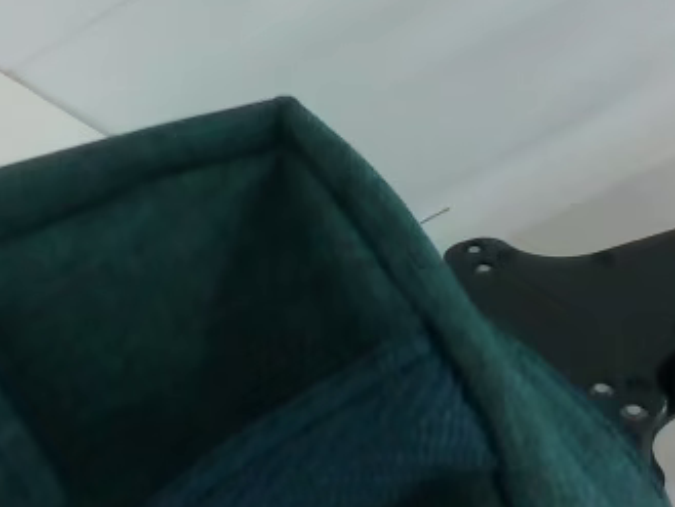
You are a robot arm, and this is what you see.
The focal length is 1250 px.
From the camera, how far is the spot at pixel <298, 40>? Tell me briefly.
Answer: Somewhere near 29.1 inches.
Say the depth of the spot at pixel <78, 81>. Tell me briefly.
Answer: Looks like 26.4 inches.
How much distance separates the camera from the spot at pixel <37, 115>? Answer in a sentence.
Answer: It's about 27.3 inches away.
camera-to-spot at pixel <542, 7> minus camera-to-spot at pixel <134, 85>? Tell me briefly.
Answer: 5.3 inches.
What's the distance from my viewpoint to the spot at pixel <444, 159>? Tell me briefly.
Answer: Looks like 41.4 inches.
